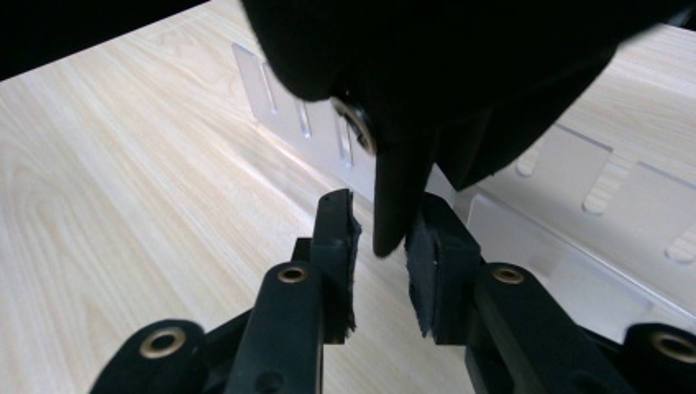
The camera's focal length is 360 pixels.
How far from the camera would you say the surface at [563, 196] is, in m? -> 0.193
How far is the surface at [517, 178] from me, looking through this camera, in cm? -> 21.0
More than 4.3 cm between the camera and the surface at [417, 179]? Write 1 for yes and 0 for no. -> 1
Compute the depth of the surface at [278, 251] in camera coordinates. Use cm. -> 21.5
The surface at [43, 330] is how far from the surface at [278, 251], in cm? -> 13.0
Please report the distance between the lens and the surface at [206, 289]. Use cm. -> 20.2
